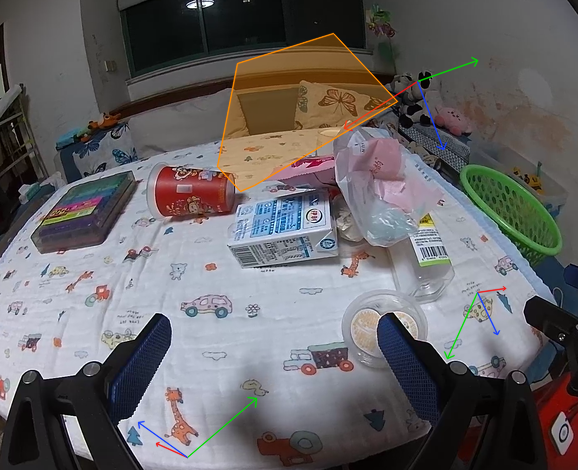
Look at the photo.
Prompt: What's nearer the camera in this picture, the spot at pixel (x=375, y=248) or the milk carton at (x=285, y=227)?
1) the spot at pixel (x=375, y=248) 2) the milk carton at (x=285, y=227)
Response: 2

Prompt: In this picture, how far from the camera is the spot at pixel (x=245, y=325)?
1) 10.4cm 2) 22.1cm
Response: 2

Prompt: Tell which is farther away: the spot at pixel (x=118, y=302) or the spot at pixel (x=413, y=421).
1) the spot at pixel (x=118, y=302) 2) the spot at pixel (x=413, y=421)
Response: 1

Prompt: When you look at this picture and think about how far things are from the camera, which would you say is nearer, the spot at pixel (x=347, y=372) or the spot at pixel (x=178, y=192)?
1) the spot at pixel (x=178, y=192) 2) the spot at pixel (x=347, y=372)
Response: 2

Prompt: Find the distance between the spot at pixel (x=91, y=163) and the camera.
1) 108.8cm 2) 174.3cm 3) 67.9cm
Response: 1

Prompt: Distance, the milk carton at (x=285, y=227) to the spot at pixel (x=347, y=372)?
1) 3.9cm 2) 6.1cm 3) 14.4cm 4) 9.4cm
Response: 3

